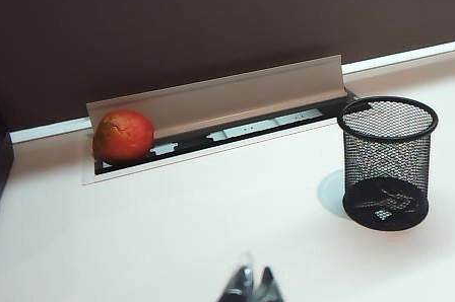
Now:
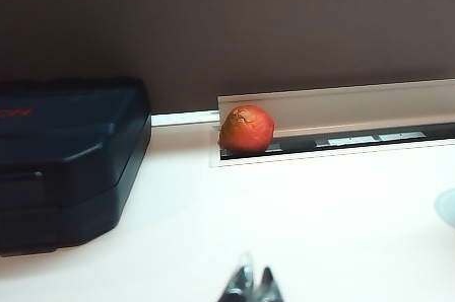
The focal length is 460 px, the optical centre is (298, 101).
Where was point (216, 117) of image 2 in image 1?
[89, 123]
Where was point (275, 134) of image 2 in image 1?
[157, 135]
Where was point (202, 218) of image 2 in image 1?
[74, 248]
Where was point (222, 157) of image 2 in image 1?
[97, 171]
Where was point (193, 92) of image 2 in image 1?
[57, 101]
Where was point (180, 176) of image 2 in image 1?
[48, 201]
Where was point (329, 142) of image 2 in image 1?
[215, 136]
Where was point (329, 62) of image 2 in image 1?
[207, 51]
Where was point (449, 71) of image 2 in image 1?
[329, 47]
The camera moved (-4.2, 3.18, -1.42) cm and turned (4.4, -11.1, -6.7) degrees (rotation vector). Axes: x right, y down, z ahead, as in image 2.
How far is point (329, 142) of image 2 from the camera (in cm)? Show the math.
Same point in image 1: (215, 136)
Lens distortion: small
With the camera's turn undone = (215, 136) rotated by (-4.4, 11.1, 6.7) degrees = (299, 166)
Parallax in x = 299 − 329 = -30 px
Pixels from centre = 299 − 298 = 1 px
Depth = (focal length × move right − pixels from centre × move ahead) ÷ parallax = (460 × (-4.2) − 1 × (-1.42)) ÷ (-30) = (-1932 − (-1.42)) ÷ (-30) = -1930.58 ÷ (-30) = 64.4 cm
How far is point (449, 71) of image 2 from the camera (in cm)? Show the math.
Same point in image 1: (329, 47)
Lens distortion: small
With the camera's turn undone = (329, 47) rotated by (-4.4, 11.1, 6.7) degrees = (425, 91)
Parallax in x = 425 − 449 = -24 px
Pixels from centre = 425 − 298 = 127 px
Depth = (focal length × move right − pixels from centre × move ahead) ÷ parallax = (460 × (-4.2) − 127 × (-1.42)) ÷ (-24) = (-1932 − (-180.34)) ÷ (-24) = -1751.66 ÷ (-24) = 73.0 cm
